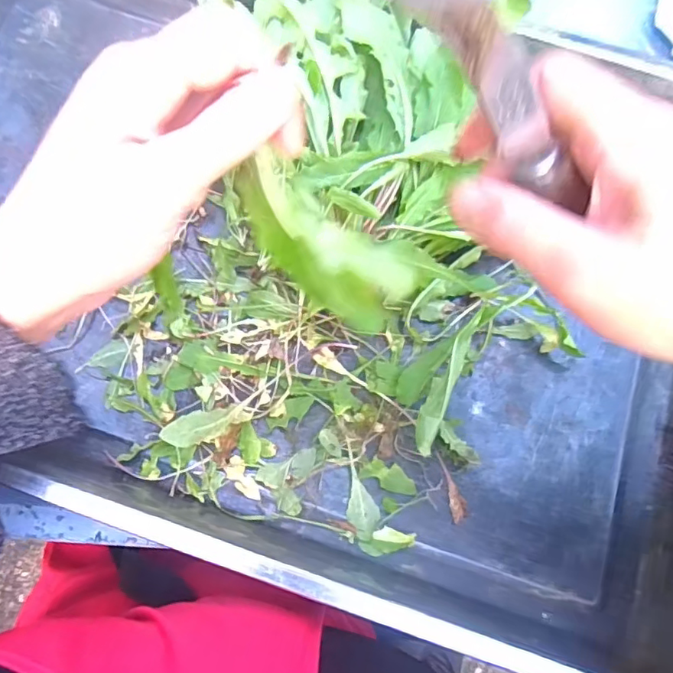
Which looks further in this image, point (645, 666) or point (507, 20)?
point (507, 20)

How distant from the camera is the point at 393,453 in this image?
1.118 ft

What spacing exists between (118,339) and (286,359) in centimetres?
11.2

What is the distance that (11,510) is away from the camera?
29.5cm

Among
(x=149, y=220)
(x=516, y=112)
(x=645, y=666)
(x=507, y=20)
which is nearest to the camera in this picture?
(x=149, y=220)

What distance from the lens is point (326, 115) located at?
0.336m

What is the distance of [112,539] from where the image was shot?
301 millimetres

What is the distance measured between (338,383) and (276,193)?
0.511 ft

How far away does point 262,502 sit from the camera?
0.316 meters

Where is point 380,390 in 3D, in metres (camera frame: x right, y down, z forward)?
(0.024, 0.037, 0.347)

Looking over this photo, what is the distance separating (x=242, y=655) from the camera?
9.51 inches

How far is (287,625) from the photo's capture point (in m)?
0.278

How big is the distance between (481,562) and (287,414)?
14.3 cm

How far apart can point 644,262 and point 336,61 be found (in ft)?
0.759

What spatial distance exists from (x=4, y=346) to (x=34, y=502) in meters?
0.160

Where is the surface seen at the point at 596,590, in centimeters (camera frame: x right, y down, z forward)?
(14.6, 14.9, 32.3)

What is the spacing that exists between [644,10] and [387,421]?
0.404 meters

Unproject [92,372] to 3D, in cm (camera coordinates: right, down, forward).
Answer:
(-16.0, 2.5, 33.6)

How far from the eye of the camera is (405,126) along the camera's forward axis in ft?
1.116

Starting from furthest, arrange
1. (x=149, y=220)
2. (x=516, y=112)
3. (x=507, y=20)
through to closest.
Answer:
(x=507, y=20), (x=516, y=112), (x=149, y=220)

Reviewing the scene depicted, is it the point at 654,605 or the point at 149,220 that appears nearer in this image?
the point at 149,220

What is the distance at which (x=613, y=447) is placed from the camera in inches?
14.23

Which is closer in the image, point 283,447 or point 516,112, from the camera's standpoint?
point 516,112
